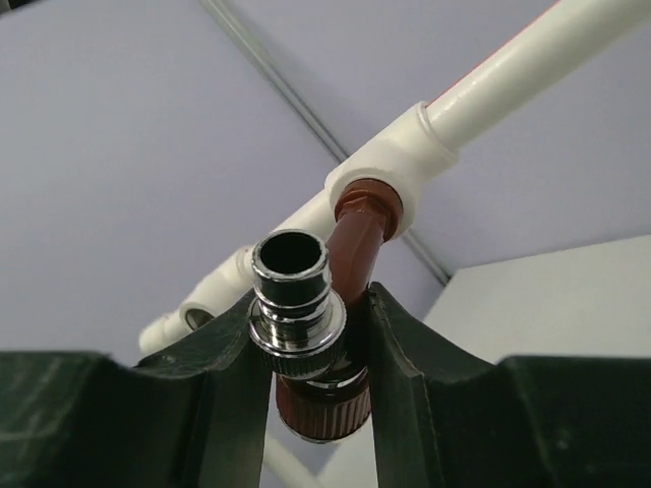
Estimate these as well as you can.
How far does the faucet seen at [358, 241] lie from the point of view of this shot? 137 millimeters
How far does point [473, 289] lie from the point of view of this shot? 817 millimeters
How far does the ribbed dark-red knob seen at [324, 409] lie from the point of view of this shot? 107 millimeters
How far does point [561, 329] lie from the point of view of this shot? 564 millimeters
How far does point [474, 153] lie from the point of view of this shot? 687 millimeters
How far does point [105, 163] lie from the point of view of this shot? 701 millimeters
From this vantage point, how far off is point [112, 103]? 725 millimeters
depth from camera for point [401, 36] 625 millimeters
